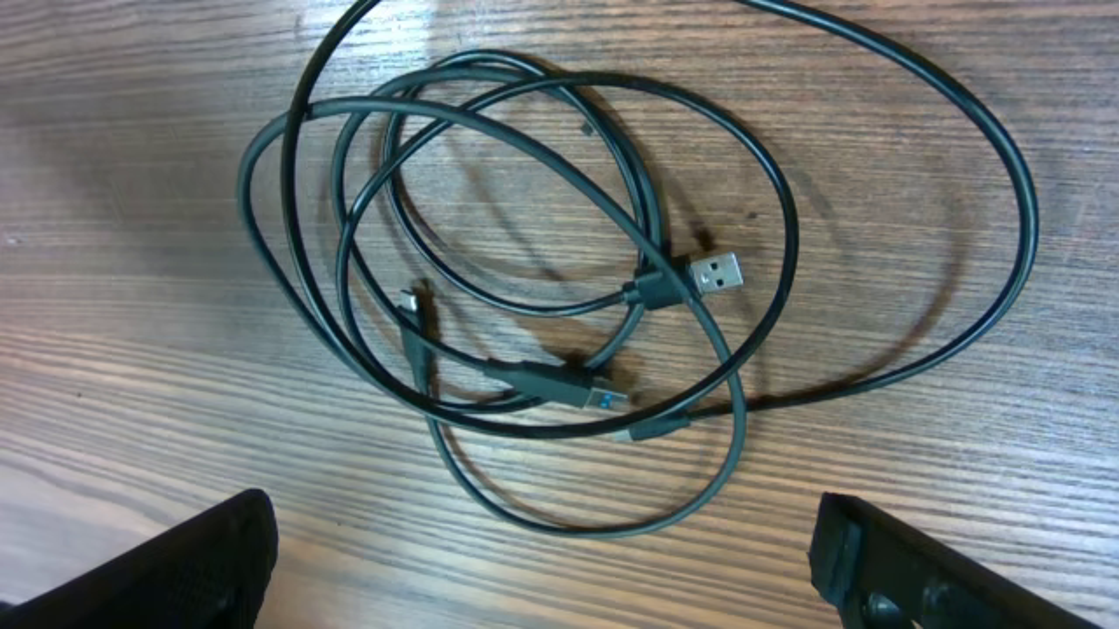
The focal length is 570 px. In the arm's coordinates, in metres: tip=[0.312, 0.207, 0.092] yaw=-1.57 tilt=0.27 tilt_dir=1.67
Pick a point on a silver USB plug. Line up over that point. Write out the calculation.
Silver USB plug: at (715, 276)
Spot straight below the gripper: (635, 299)
Offset right in the picture: about 0.022 m
Offset up in the picture: about 0.010 m
Picture right, in the arm's axes = (cos(yaw), sin(yaw)) = (cos(-1.57), sin(-1.57)) = (0.001, -1.000)
Picture up, in the arm's axes = (-sin(yaw), cos(yaw)) = (1.000, 0.001)
Move = offset right * picture right + offset up * picture up = 0.022 * (0.001, -1.000) + 0.010 * (1.000, 0.001) = (0.010, -0.022) m
New position = tip + move = (0.312, 0.207) + (0.010, -0.022) = (0.322, 0.185) m
Length of the move = sqrt(0.010^2 + (-0.022)^2) = 0.024 m
Lined up already (within 0.02 m)? 0.024 >= 0.02, so no
